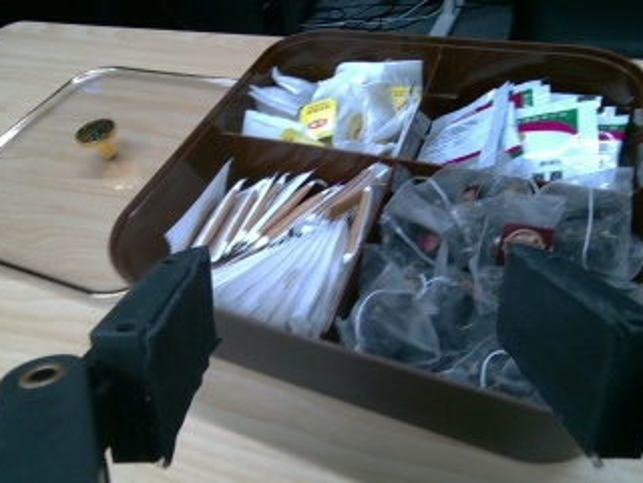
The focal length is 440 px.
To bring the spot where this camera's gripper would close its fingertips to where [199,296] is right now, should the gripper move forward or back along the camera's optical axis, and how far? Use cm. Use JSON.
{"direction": "back", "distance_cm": 2.6}

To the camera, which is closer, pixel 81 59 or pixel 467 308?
pixel 467 308

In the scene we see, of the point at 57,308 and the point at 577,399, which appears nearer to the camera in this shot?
the point at 577,399

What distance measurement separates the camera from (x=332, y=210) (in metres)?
0.231

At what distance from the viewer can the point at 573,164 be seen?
0.247 meters

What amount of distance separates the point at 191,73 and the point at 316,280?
1.115 feet

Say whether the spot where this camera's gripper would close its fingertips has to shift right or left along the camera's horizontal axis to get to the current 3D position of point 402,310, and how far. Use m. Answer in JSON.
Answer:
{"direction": "right", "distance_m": 0.029}

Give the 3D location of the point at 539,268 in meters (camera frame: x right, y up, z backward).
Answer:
(0.041, -0.005, -0.083)

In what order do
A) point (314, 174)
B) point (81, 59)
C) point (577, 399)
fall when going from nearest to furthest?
point (577, 399), point (314, 174), point (81, 59)

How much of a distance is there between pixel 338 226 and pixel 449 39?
18.9 centimetres

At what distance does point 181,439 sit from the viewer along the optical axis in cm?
21.5

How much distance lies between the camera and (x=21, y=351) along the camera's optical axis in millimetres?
258

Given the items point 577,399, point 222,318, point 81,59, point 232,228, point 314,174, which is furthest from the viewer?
point 81,59

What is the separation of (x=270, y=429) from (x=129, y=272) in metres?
0.104

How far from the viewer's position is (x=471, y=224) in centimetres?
21.5

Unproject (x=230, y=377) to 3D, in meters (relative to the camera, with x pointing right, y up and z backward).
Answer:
(-0.049, -0.073, -0.234)

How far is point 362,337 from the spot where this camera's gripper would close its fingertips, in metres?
0.089

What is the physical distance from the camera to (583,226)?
21.1 centimetres

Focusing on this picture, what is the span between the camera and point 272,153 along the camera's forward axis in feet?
0.920

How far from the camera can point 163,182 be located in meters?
0.248

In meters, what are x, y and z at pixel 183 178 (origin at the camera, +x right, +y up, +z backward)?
(-0.082, 0.038, -0.261)

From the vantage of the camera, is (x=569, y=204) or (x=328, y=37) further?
(x=328, y=37)

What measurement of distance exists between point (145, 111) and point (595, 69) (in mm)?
371

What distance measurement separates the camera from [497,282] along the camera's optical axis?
192mm

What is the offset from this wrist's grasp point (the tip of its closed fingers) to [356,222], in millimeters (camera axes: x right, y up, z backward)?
(10, 16, -112)

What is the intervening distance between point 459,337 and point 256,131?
18.7cm

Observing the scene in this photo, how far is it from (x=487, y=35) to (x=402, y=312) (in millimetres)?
1777
